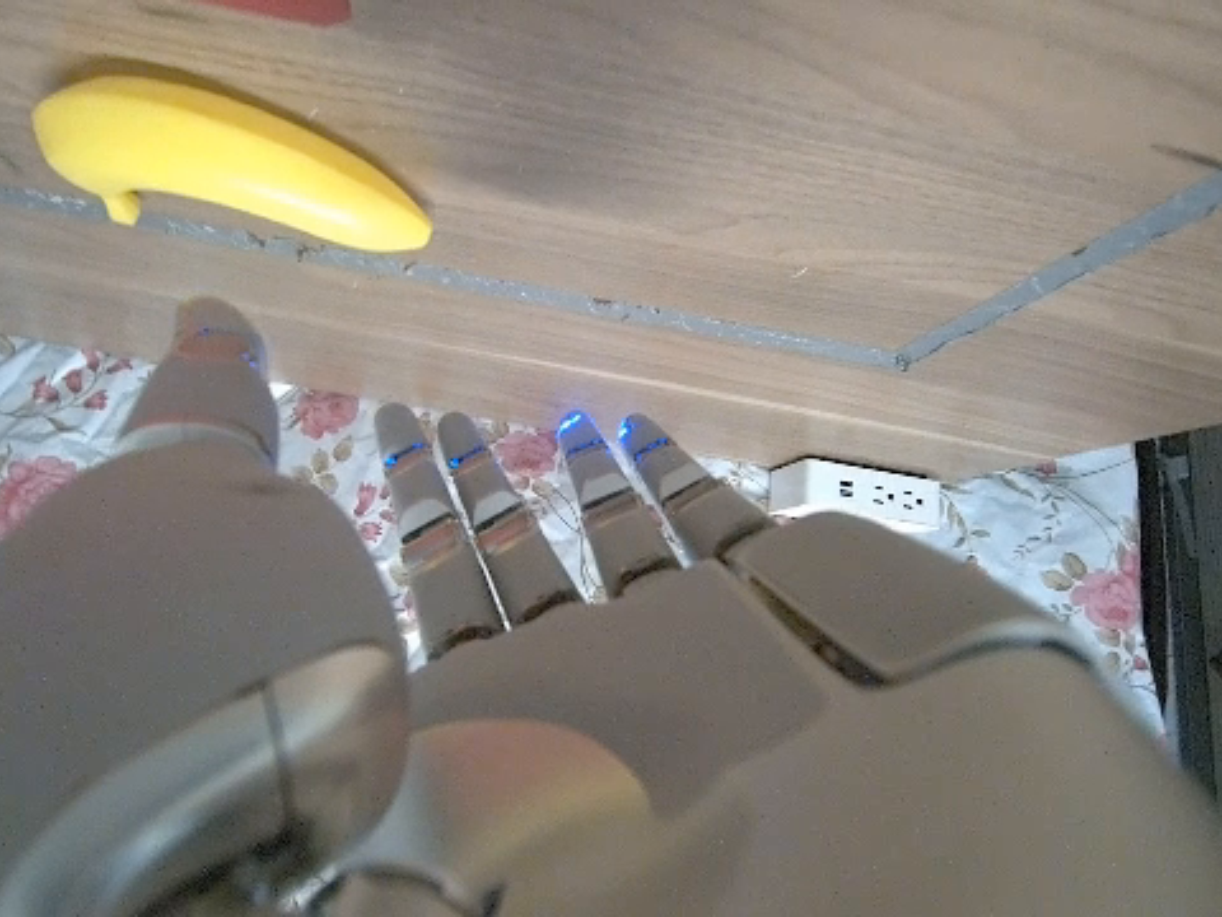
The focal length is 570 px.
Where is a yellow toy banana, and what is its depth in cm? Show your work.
Position in the image: (133, 131)
Opposite edges: (36, 139), (390, 178)
Apparent size = √((390 − 36)² + (178 − 139)²) = 356 px
Real size ≈ 13.5 cm
Depth = focal length × real size / apparent size = 570 × 13.5 / 356 = 21.6 cm
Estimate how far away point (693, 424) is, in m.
0.498
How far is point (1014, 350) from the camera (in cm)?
30.7
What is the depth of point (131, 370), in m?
0.554
